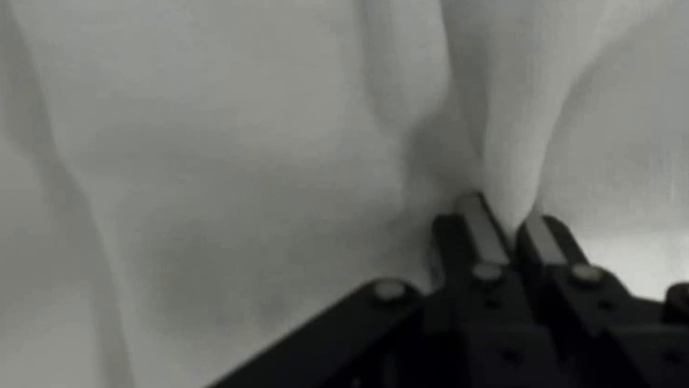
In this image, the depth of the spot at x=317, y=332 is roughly 11.0 cm.
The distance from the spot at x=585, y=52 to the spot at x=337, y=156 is 6.4 cm.
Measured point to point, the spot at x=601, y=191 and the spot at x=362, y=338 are 8.8 cm apart.
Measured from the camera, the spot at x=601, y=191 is 16.8 cm away.
